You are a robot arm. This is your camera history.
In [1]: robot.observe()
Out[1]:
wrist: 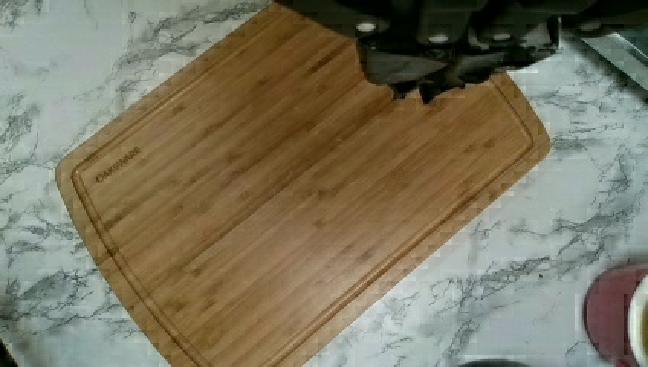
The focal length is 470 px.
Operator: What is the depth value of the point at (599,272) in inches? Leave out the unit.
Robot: 17.7
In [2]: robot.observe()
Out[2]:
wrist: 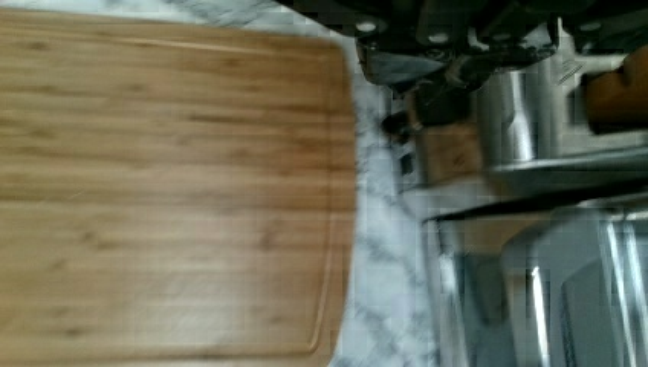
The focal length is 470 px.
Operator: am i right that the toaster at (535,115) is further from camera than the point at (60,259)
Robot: no
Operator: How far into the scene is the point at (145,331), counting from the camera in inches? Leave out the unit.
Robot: 14.9
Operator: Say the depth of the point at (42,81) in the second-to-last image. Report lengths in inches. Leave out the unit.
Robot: 19.1
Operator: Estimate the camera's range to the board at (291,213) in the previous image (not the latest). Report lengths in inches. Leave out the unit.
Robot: 17.5
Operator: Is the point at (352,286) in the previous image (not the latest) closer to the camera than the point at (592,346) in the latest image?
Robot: no
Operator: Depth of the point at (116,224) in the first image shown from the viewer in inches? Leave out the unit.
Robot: 17.6
